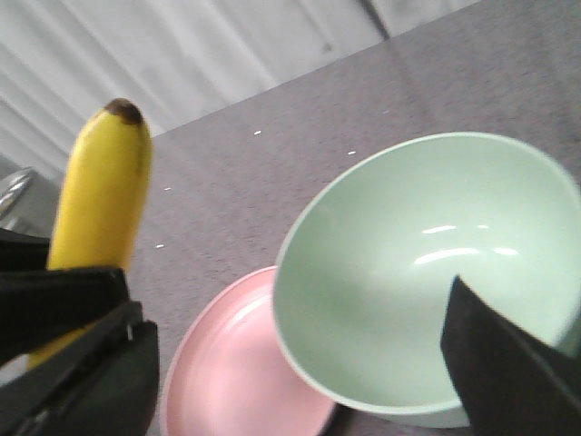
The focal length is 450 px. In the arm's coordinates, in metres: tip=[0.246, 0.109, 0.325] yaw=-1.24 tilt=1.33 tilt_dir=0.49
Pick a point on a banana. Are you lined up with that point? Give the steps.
Banana: pixel (103, 193)
Going straight down, the gripper lands: below the image
Gap right in the image: about -0.068 m
Gap up in the image: about 0.074 m
Image right, in the arm's axes = (cos(yaw), sin(yaw)) = (cos(-1.24), sin(-1.24)) = (0.325, -0.946)
Image up, in the arm's axes = (-sin(yaw), cos(yaw)) = (0.946, 0.325)
Move = gap right * image right + gap up * image up = -0.068 * (0.325, -0.946) + 0.074 * (0.946, 0.325) = (0.048, 0.088) m
Goal = tip + move = (0.246, 0.109) + (0.048, 0.088) = (0.294, 0.197) m
Length of the move = sqrt(0.048^2 + 0.088^2) = 0.100 m
Lined up (within 0.02 m)? 0.100 >= 0.02, so no
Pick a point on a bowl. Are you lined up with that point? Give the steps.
Bowl: pixel (477, 206)
Going straight down, the gripper lands: below the image
Gap right in the image: about 0.055 m
Gap up in the image: about 0.195 m
Image right, in the arm's axes = (cos(yaw), sin(yaw)) = (cos(-1.24), sin(-1.24)) = (0.325, -0.946)
Image up, in the arm's axes = (-sin(yaw), cos(yaw)) = (0.946, 0.325)
Move = gap right * image right + gap up * image up = 0.055 * (0.325, -0.946) + 0.195 * (0.946, 0.325) = (0.202, 0.011) m
Goal = tip + move = (0.246, 0.109) + (0.202, 0.011) = (0.448, 0.120) m
Length of the move = sqrt(0.202^2 + 0.011^2) = 0.202 m
Lined up (within 0.02 m)? 0.202 >= 0.02, so no
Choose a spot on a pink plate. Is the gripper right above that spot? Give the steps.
Pink plate: pixel (232, 385)
Going straight down, the gripper lands: below the image
Gap right in the image: about -0.203 m
Gap up in the image: about 0.157 m
Image right, in the arm's axes = (cos(yaw), sin(yaw)) = (cos(-1.24), sin(-1.24)) = (0.325, -0.946)
Image up, in the arm's axes = (-sin(yaw), cos(yaw)) = (0.946, 0.325)
Move = gap right * image right + gap up * image up = -0.203 * (0.325, -0.946) + 0.157 * (0.946, 0.325) = (0.083, 0.243) m
Goal = tip + move = (0.246, 0.109) + (0.083, 0.243) = (0.329, 0.352) m
Length of the move = sqrt(0.083^2 + 0.243^2) = 0.257 m
Lined up (within 0.02 m)? 0.257 >= 0.02, so no
